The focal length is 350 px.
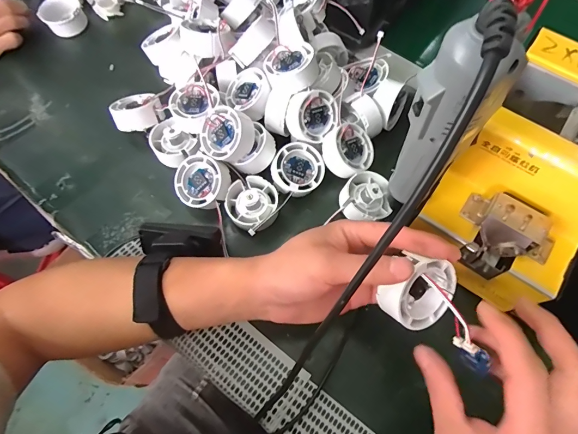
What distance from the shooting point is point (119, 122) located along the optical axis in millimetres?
401

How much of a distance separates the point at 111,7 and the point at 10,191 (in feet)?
1.370

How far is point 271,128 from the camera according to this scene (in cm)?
39.8

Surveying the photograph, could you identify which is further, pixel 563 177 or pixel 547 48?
pixel 547 48

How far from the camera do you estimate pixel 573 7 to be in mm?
792

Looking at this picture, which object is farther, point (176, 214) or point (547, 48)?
point (176, 214)

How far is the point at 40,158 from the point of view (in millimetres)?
423

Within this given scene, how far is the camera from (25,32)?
1.599 ft

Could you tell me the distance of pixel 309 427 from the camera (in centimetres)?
29.8

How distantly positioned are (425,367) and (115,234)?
32.1 centimetres

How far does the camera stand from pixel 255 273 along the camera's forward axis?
26.4 centimetres

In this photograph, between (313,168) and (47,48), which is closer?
(313,168)

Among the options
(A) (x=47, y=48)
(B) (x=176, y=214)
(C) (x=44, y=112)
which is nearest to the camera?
(B) (x=176, y=214)

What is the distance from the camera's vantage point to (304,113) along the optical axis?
1.187ft

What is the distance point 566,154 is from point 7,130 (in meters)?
0.572

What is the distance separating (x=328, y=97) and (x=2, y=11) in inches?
16.93

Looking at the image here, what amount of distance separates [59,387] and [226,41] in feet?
3.383

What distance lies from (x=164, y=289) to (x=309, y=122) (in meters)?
0.216

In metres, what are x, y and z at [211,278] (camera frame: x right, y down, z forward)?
(-0.060, 0.049, 0.278)

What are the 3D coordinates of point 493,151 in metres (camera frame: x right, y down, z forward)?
(0.158, -0.050, 0.265)

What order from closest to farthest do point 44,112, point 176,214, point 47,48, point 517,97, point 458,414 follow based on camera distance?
point 458,414
point 517,97
point 176,214
point 44,112
point 47,48

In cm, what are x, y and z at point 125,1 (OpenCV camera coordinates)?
(-23.8, -31.4, 52.1)

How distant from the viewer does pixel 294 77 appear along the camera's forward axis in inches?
13.85
